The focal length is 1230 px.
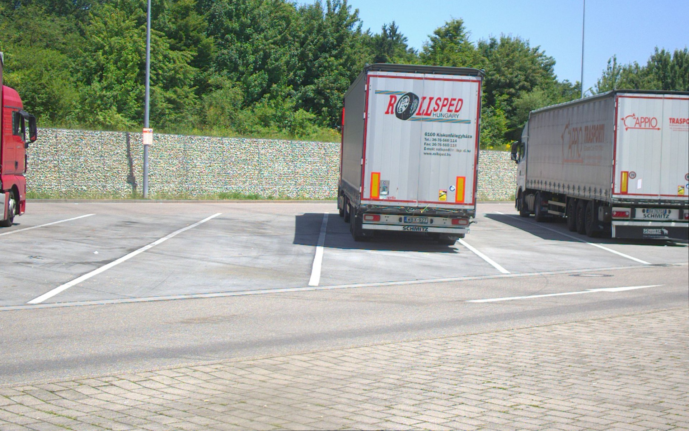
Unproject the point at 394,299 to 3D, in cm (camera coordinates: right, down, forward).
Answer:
(71, 119, 1672)

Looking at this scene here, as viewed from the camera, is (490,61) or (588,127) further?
(490,61)

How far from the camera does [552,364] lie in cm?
986

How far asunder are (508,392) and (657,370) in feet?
5.73

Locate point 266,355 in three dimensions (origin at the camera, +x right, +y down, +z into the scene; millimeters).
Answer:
(-659, 1253, 10764)

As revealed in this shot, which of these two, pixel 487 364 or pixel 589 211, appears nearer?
pixel 487 364

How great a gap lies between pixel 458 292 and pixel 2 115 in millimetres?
13738

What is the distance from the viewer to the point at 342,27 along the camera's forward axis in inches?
2392

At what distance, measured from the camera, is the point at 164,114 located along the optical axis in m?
52.2

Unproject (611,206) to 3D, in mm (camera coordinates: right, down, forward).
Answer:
(7416, -128, 33866)

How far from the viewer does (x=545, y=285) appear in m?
19.5

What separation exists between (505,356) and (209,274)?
1042 cm

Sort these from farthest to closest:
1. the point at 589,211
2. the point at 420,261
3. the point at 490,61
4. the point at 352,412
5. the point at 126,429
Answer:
the point at 490,61 > the point at 589,211 > the point at 420,261 > the point at 352,412 > the point at 126,429

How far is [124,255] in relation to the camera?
22802mm

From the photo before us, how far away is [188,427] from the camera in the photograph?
703cm

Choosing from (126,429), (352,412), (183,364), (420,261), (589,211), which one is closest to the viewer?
(126,429)

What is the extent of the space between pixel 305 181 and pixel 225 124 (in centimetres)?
428

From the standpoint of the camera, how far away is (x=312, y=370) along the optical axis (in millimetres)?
9192

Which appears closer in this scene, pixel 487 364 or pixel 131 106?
pixel 487 364

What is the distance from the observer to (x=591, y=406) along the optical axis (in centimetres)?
821

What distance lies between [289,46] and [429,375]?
49419 mm

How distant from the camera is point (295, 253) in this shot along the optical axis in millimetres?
24996

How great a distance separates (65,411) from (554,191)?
36496mm
